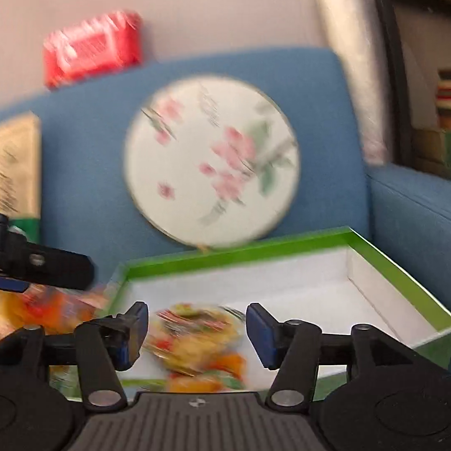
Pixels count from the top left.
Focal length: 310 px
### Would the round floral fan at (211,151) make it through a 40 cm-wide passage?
yes

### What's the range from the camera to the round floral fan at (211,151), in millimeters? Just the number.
349

